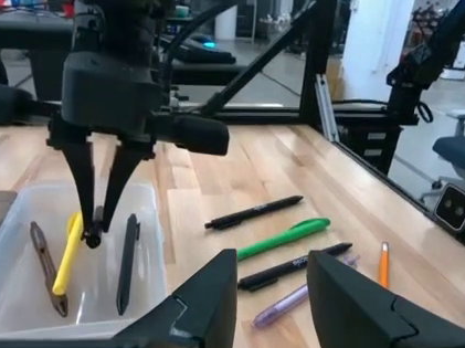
Distance from the claw tips to the orange pencil is estimated at 31.0 cm.
Distance from the claw tips to the black pen at <229, 220> is estimated at 31.1 cm.
Seen from the wrist camera, the green pen at <312, 225> is offset from the fingertips by 7.1 cm to the right.
For the fingertips to be even with the yellow pen at <74, 244>, the arm must advance 19.4 cm.
Moving straight along its axis, the tool tip reaches the level of the green pen at <312, 225> after 28.5 cm.
Measured against the claw, the yellow pen at <74, 244> lies left.
